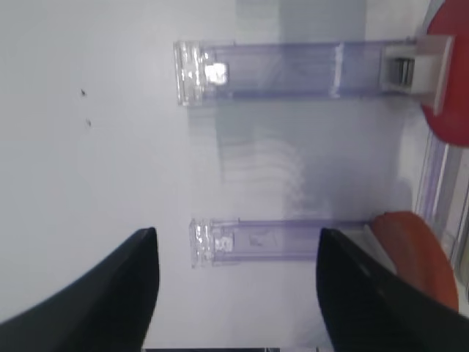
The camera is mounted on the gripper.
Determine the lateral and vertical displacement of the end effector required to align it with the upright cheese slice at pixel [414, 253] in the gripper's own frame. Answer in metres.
0.093 m to the right and 0.045 m down
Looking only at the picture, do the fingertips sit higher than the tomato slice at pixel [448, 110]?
no
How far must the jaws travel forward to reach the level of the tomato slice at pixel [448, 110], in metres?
0.078 m
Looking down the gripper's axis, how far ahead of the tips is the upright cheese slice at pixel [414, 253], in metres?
0.055 m
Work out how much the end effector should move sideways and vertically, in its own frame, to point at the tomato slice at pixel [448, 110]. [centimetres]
10.9 cm to the right and 2.6 cm up
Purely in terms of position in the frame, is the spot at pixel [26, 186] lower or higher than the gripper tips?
higher
